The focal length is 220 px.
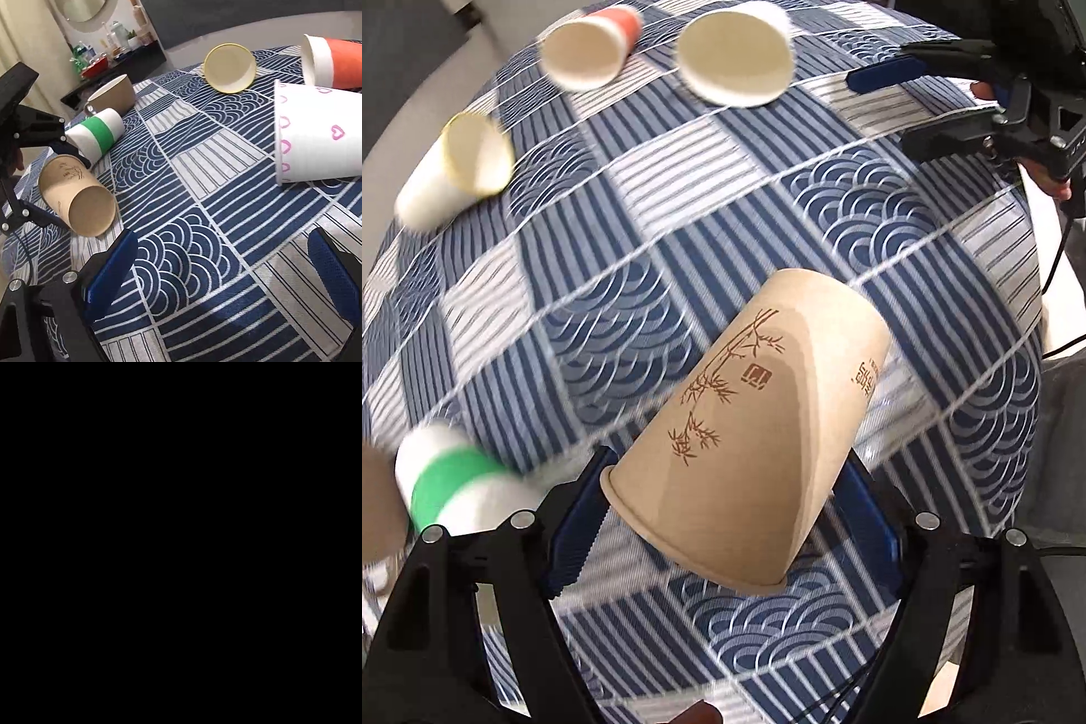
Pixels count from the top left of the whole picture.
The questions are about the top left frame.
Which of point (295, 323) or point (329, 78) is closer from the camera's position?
point (295, 323)

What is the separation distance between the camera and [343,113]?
3.81 inches

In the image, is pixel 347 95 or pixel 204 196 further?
pixel 204 196

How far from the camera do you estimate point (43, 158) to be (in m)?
0.56

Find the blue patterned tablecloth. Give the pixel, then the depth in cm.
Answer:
(220, 218), 16.3 cm

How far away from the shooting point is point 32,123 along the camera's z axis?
0.685ft

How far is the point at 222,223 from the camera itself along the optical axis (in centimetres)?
15.8

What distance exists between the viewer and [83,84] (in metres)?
1.10

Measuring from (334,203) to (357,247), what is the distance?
0.04 metres

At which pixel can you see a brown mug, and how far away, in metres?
(112, 96), 0.401 metres

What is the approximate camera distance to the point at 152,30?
3.208 feet

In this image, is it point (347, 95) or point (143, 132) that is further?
point (143, 132)

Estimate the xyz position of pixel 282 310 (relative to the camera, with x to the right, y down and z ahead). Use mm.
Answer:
(53, 73, 98)

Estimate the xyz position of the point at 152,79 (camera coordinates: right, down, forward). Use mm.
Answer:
(-88, -280, 572)

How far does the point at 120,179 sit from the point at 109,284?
0.19 meters

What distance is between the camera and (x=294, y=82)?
0.25 m

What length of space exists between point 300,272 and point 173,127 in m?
0.24

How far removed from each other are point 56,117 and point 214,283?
25.4cm

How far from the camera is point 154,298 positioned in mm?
140
